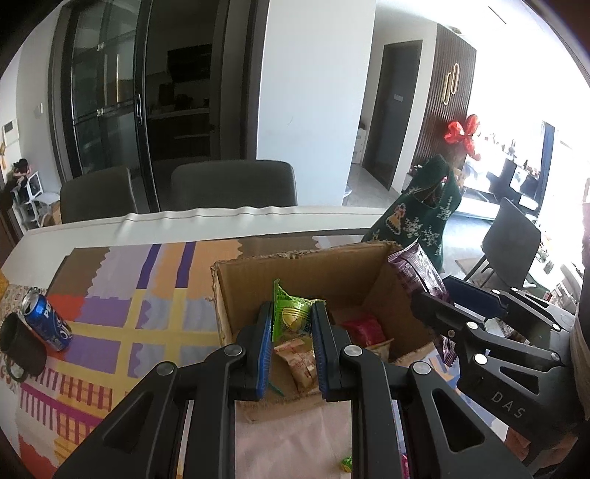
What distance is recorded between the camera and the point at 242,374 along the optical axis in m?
0.067

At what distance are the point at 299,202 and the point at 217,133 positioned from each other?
747 millimetres

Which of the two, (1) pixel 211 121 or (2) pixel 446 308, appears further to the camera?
(1) pixel 211 121

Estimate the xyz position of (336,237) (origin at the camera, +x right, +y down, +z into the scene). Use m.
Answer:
(0.107, -0.031, 0.541)

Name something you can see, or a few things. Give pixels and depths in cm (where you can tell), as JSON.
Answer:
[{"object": "dark mug", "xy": [20, 348]}, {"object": "pale wrapped snack", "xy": [301, 363], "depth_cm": 25.7}, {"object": "blue can", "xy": [46, 321]}, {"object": "box", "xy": [313, 269], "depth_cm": 26.6}, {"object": "green packet", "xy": [291, 319], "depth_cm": 10.8}, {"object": "red packet", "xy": [363, 330], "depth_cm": 30.1}]

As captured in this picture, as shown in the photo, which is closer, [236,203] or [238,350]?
[238,350]

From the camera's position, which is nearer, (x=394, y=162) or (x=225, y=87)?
(x=225, y=87)

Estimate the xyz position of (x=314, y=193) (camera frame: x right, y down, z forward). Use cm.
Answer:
(14.8, -37.9, 145.8)

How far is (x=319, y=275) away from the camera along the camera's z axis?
0.276 meters

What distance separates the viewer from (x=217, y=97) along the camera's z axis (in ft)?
3.778

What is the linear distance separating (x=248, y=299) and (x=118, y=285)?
0.305m

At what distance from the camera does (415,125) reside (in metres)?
1.950

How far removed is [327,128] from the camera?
117.5 cm

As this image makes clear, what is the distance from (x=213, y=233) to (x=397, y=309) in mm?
415

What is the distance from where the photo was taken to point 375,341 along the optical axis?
0.295 metres

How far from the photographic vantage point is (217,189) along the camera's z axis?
1.948 feet

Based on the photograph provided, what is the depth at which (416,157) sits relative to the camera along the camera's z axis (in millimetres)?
2099

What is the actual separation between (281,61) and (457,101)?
2.109 meters
